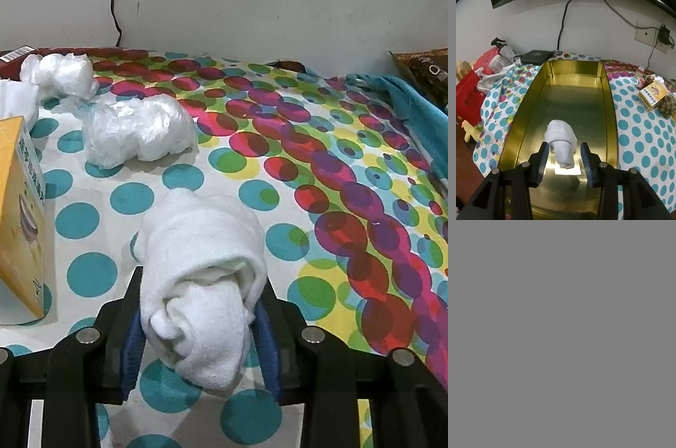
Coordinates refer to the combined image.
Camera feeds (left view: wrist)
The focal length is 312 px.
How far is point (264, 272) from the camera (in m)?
0.093
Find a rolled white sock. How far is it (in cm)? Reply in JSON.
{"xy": [201, 282], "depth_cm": 8.7}
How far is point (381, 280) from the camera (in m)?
0.148
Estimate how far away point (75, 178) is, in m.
0.179
